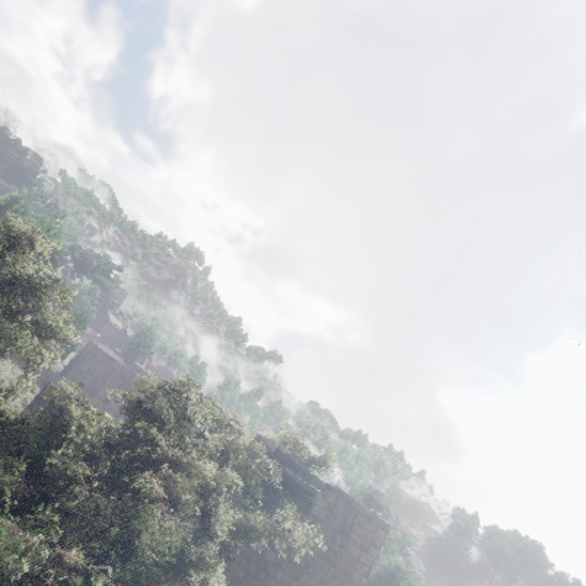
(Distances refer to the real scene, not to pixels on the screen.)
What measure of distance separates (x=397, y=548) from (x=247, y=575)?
98.9ft

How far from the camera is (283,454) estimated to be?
92.3 ft

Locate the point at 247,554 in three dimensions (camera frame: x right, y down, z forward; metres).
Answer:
(-1.95, 11.05, 21.51)

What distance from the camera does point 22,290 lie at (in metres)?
14.6

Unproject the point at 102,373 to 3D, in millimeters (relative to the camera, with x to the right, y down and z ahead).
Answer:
(-20280, 8290, 51533)

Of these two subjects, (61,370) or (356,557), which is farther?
(61,370)

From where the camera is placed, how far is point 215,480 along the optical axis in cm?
1231

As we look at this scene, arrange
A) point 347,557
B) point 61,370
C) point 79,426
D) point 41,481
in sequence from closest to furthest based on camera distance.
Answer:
point 41,481 → point 79,426 → point 347,557 → point 61,370

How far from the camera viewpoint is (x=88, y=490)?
9.89 meters

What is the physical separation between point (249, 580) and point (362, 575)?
569cm

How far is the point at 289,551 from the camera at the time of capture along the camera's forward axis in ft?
72.3

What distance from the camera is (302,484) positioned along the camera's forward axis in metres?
22.8

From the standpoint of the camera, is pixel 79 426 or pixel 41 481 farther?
pixel 79 426

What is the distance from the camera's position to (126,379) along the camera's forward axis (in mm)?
52270

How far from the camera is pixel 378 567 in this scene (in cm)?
3541

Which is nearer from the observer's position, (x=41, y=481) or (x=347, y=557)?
(x=41, y=481)

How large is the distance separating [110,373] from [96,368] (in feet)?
4.94

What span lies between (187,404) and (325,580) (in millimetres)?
13034

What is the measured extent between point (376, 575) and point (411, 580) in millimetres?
2402

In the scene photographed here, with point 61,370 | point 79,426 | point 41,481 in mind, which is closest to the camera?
point 41,481

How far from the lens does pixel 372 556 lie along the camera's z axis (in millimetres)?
23791

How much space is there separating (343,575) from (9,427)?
727 inches

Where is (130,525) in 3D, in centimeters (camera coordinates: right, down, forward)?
(-258, 363, 796)
